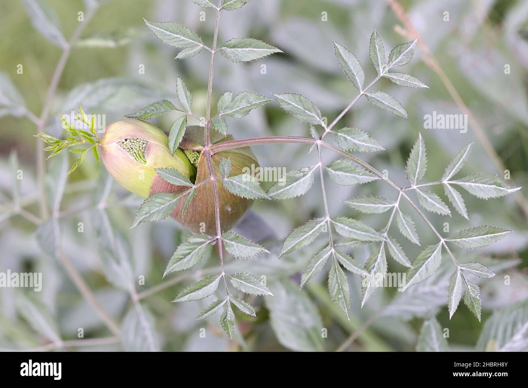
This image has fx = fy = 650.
distance the swollen bud sheath at (x=188, y=159) and the pale green leaf at (x=485, y=186)
A rough figure will do. -> 170mm.
Estimate the true distance between the surface at (x=142, y=182) and the surface at (x=403, y=193). A rough figure will do. -> 150mm.
How far is the pale green leaf at (x=485, y=186) from where the picture was taken? A rough figure will do. -> 376mm.
